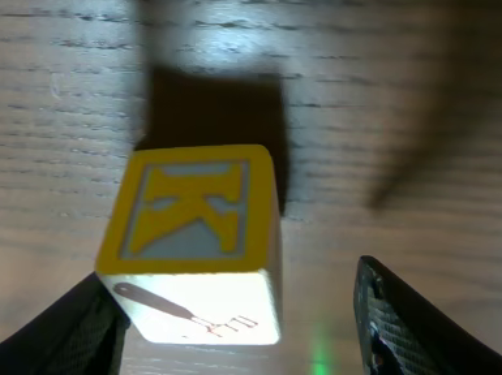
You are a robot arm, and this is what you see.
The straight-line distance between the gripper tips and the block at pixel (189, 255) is 3.0 centimeters.
